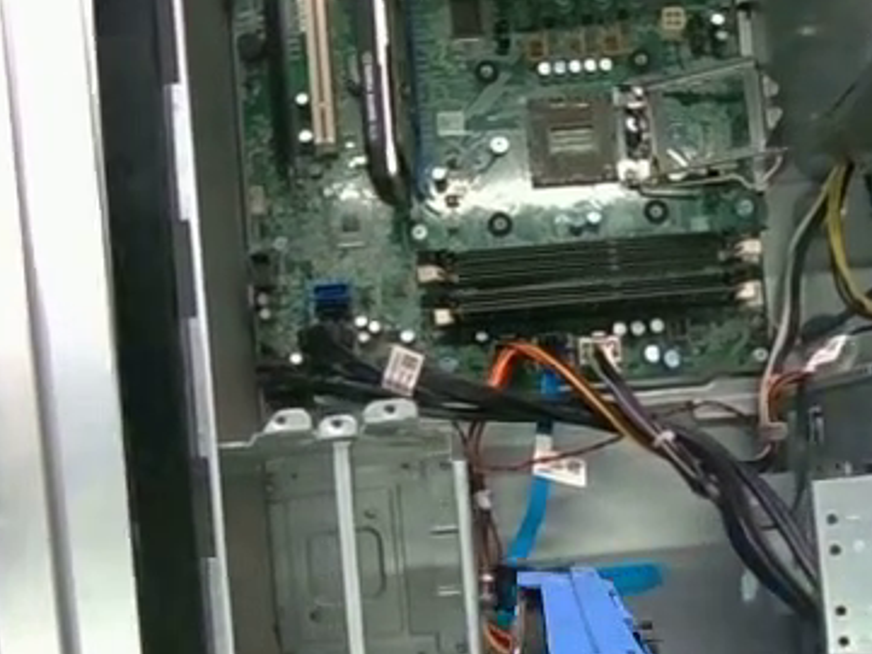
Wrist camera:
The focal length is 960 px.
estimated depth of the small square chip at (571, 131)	0.459 m
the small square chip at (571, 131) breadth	0.041 m
